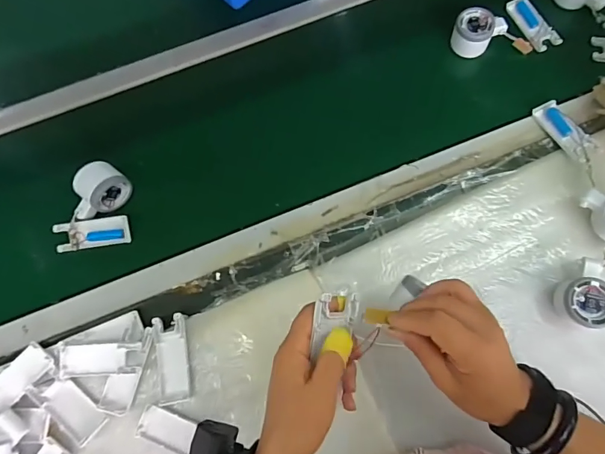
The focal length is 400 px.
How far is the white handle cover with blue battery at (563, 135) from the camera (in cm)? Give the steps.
Opposite edges: (533, 109), (584, 162)
Physical span ≈ 10.8 cm
Span in pixels = √((584 − 533)² + (162 − 109)²) = 74 px
Distance = focal length × physical span / span in pixels = 400 × 10.8 / 74 = 58.4 cm
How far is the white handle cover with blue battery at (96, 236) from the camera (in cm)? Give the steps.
Opposite edges: (52, 232), (128, 221)
Physical span ≈ 11.0 cm
Span in pixels = √((128 − 52)² + (232 − 221)²) = 77 px
Distance = focal length × physical span / span in pixels = 400 × 11.0 / 77 = 57.1 cm
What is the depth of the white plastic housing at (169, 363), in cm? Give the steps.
Opposite edges: (173, 315), (181, 400)
Physical span ≈ 11.0 cm
Span in pixels = √((181 − 173)² + (400 − 315)²) = 85 px
Distance = focal length × physical span / span in pixels = 400 × 11.0 / 85 = 51.8 cm
